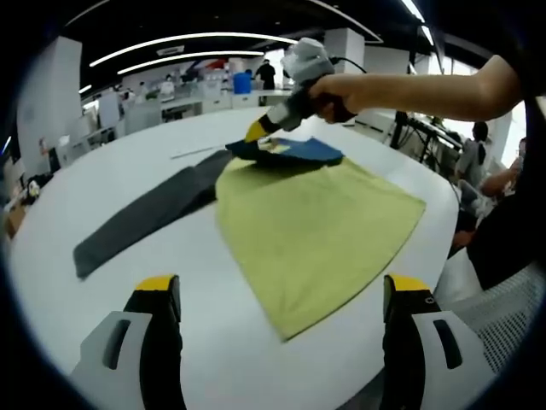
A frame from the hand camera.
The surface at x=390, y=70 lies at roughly 122.1 inches from the camera.
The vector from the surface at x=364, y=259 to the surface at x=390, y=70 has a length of 206.5 inches.
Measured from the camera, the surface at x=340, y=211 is 11.1 inches away.
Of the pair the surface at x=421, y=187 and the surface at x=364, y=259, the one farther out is the surface at x=421, y=187.
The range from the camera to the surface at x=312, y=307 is 6.2 inches.
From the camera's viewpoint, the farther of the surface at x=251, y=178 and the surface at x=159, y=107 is the surface at x=159, y=107.
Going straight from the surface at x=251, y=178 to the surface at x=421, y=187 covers 17.0 inches.
